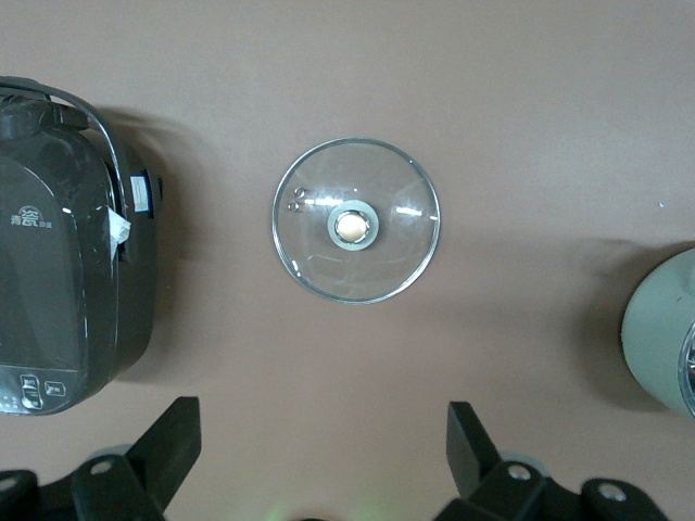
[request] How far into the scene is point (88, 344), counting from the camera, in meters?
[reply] 0.467 meters
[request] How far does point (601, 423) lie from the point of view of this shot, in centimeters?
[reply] 65.0 centimeters
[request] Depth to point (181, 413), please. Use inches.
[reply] 5.4 inches
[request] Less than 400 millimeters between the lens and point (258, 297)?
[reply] nope
